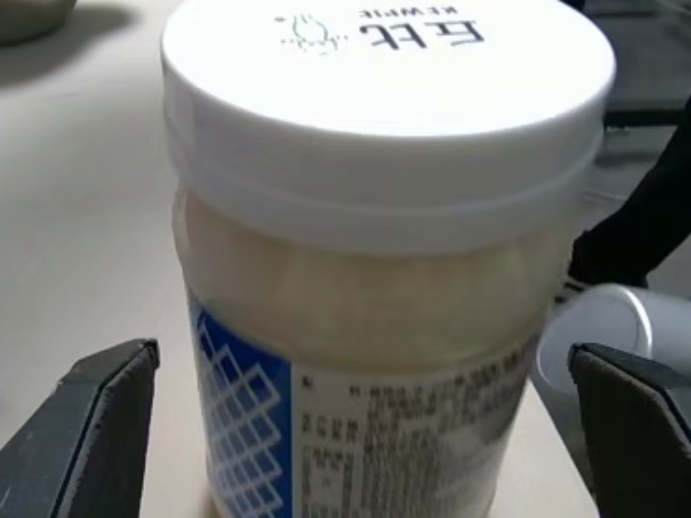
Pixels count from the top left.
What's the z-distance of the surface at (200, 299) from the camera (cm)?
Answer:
11.0 centimeters
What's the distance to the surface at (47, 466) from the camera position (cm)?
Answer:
7.2 centimeters
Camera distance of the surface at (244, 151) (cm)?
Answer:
8.8 centimeters
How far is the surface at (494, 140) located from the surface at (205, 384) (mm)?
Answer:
64 millimeters
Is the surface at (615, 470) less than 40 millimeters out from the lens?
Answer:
No
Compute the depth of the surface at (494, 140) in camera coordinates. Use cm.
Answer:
8.5 centimeters
